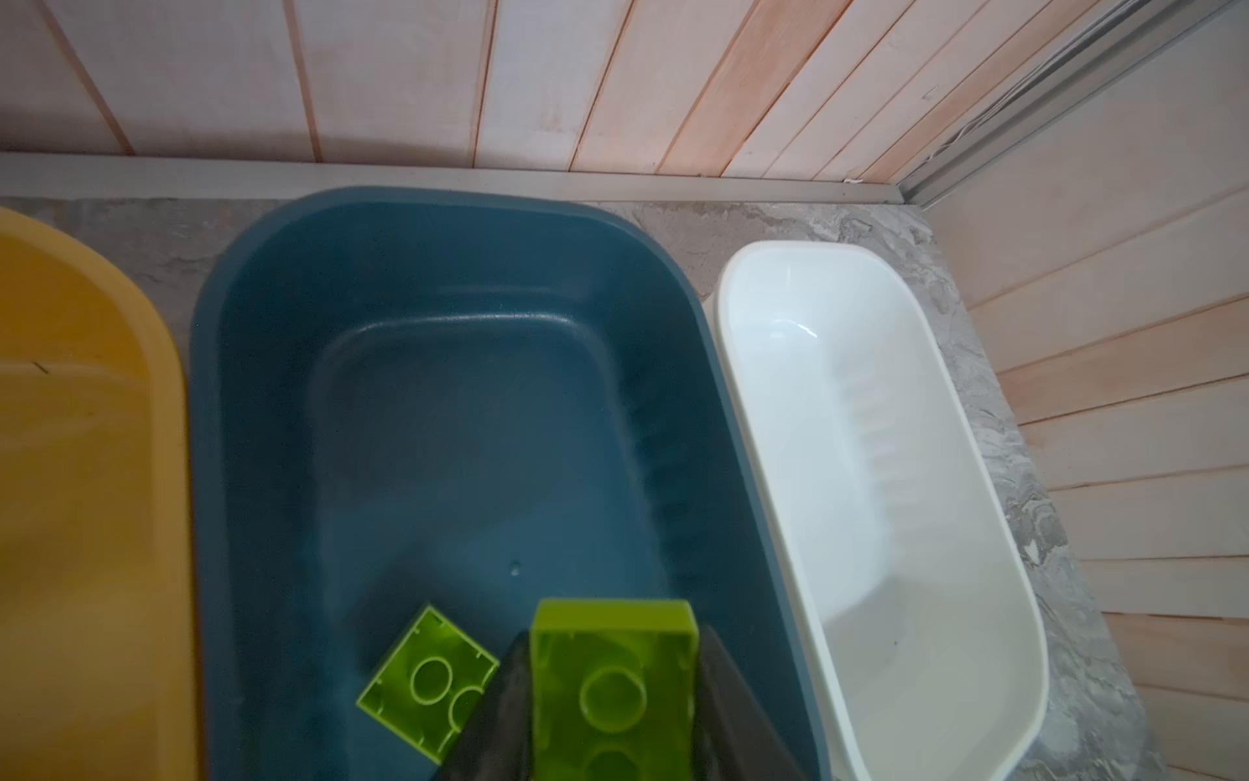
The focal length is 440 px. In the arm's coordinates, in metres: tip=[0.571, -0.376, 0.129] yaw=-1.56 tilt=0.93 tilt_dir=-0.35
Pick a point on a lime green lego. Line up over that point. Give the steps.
Lime green lego: at (423, 692)
Going straight down, the gripper lands at: (614, 646)
Gap right in the picture ≈ -0.031 m
Gap up in the picture ≈ -0.019 m
Picture right, in the arm's axes = (cos(yaw), sin(yaw)) = (cos(-1.56), sin(-1.56)) = (0.011, -1.000)
Picture up, in the arm's axes = (-sin(yaw), cos(yaw)) = (1.000, 0.011)
Move = gap right × picture right + gap up × picture up = -0.031 × (0.011, -1.000) + (-0.019) × (1.000, 0.011) = (-0.019, 0.031) m
Target = tip + move = (0.571, -0.376) + (-0.019, 0.031) = (0.552, -0.345) m
Distance to move = √((-0.019)² + 0.031²) = 0.036 m
Already lined up (within 0.02 m)? 0.036 ≥ 0.02, so no
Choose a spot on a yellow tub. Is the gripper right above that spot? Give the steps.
Yellow tub: at (97, 632)
Going straight down, the gripper lands at: (614, 646)
Gap right in the picture ≈ -0.123 m
Gap up in the picture ≈ -0.001 m
Picture right, in the arm's axes = (cos(yaw), sin(yaw)) = (cos(-1.56), sin(-1.56)) = (0.011, -1.000)
Picture up, in the arm's axes = (-sin(yaw), cos(yaw)) = (1.000, 0.011)
Move = gap right × picture right + gap up × picture up = -0.123 × (0.011, -1.000) + (-0.001) × (1.000, 0.011) = (-0.002, 0.123) m
Target = tip + move = (0.571, -0.376) + (-0.002, 0.123) = (0.569, -0.253) m
Distance to move = √((-0.002)² + 0.123²) = 0.123 m
Lined up (within 0.02 m)? 0.123 ≥ 0.02, so no
